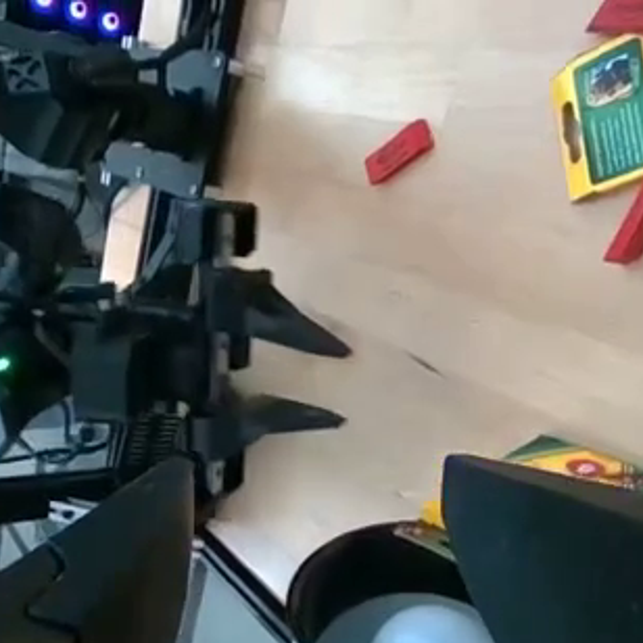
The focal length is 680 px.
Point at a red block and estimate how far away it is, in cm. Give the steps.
Pixel: (406, 147)
Opposite edges: (368, 172), (428, 131)
Size in pixels = √((428 − 368)² + (172 − 131)²) = 73 px
Physical size ≈ 4.8 cm
Depth = focal length × physical size / size in pixels = 680 × 4.8 / 73 = 44.7 cm
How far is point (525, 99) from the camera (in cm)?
37.6
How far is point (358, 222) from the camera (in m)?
0.48
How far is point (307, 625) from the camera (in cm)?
27.6
